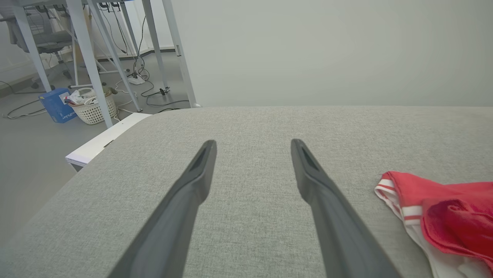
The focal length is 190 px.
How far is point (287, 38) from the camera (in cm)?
54.0
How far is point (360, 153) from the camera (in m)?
0.260
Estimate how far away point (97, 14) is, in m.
1.013
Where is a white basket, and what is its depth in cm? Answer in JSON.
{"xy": [93, 110], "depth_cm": 117.2}
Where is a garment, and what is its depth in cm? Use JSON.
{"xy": [443, 208], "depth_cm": 15.8}
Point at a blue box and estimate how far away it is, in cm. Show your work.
Location: (57, 110)
Edges: (52, 90), (67, 121)
Apparent size = √((67 - 52)² + (121 - 90)²) = 34 px
Actual size ≈ 22.8 cm
Depth = focal length · actual size / apparent size = 190 · 22.8 / 34 = 127.4 cm
